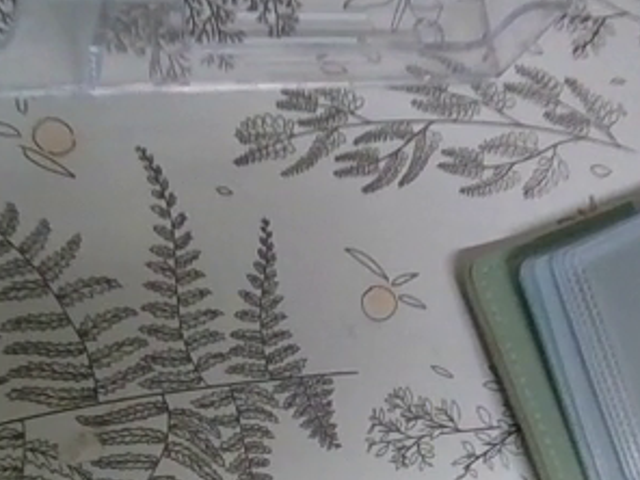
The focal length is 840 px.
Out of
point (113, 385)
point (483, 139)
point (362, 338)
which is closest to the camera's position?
point (113, 385)

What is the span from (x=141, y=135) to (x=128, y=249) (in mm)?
23

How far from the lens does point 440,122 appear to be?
0.655 ft

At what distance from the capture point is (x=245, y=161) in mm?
179

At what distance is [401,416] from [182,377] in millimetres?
48

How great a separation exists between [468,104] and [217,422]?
0.096 meters

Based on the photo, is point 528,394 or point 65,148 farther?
point 528,394

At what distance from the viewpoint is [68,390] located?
6.16 inches

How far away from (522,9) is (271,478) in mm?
133

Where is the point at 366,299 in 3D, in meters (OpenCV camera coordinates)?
(0.010, 0.013, 0.183)

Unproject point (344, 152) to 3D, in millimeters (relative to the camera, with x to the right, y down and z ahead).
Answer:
(6, -19, 188)

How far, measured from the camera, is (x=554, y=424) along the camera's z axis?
188mm

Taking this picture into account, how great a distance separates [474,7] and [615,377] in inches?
3.80

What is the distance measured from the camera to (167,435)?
0.530ft

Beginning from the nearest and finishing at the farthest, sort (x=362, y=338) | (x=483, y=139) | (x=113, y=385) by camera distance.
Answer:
(x=113, y=385) → (x=362, y=338) → (x=483, y=139)

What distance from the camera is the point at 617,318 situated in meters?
0.192

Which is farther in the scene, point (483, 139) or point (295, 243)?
point (483, 139)

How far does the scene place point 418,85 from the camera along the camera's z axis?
19.9 centimetres

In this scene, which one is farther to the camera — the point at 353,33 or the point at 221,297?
the point at 353,33

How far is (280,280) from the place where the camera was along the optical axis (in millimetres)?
176

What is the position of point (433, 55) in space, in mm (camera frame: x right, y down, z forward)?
(27, -44, 201)

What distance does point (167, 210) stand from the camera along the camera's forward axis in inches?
6.70

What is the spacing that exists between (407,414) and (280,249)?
4.5 centimetres
